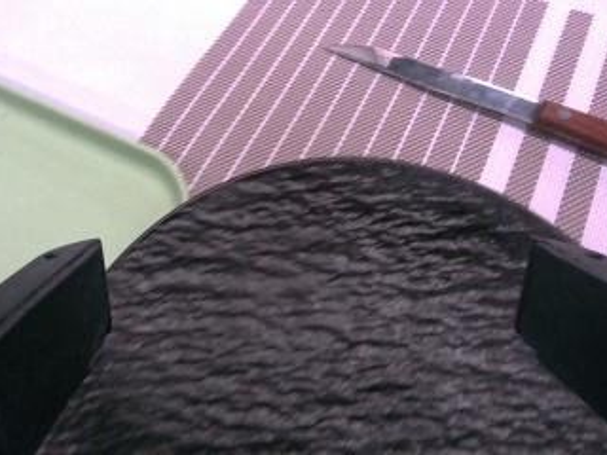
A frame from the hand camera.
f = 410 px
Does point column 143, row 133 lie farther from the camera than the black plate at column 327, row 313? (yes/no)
yes
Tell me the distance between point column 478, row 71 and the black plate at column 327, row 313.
roughly 0.145 metres
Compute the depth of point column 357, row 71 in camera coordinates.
roughly 0.209 metres
